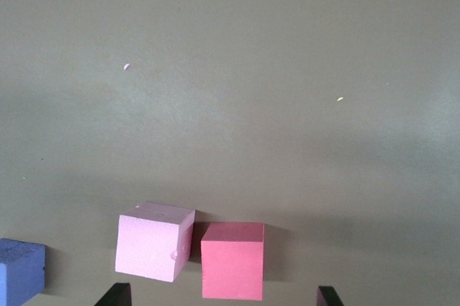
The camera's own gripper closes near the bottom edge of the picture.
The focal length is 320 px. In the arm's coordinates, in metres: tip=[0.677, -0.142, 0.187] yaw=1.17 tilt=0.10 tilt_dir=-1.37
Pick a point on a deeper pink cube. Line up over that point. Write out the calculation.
Deeper pink cube: pixel (231, 245)
Spot straight below the gripper: (248, 214)
Error right in the picture ~ -0.013 m
Error up in the picture ~ -0.016 m
Picture right, in the arm's axes = (cos(yaw), sin(yaw)) = (cos(1.17), sin(1.17)) = (0.390, 0.921)
Picture up, in the arm's axes = (-sin(yaw), cos(yaw)) = (-0.921, 0.390)
Move = error right * picture right + error up * picture up = -0.013 * (0.390, 0.921) + (-0.016) * (-0.921, 0.390) = (0.010, -0.018) m
Goal = tip + move = (0.677, -0.142) + (0.010, -0.018) = (0.687, -0.160) m
Distance to move = sqrt(0.010**2 + (-0.018)**2) = 0.021 m
Lined up already (within 0.02 m)? 0.021 >= 0.02, so no
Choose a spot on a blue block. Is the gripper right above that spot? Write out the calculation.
Blue block: pixel (12, 264)
Spot straight below the gripper: (248, 214)
Error right in the picture ~ -0.251 m
Error up in the picture ~ -0.046 m
Picture right, in the arm's axes = (cos(yaw), sin(yaw)) = (cos(1.17), sin(1.17)) = (0.390, 0.921)
Picture up, in the arm's axes = (-sin(yaw), cos(yaw)) = (-0.921, 0.390)
Move = error right * picture right + error up * picture up = -0.251 * (0.390, 0.921) + (-0.046) * (-0.921, 0.390) = (-0.056, -0.249) m
Goal = tip + move = (0.677, -0.142) + (-0.056, -0.249) = (0.621, -0.391) m
Distance to move = sqrt((-0.056)**2 + (-0.249)**2) = 0.255 m
Lined up (within 0.02 m)? 0.255 >= 0.02, so no
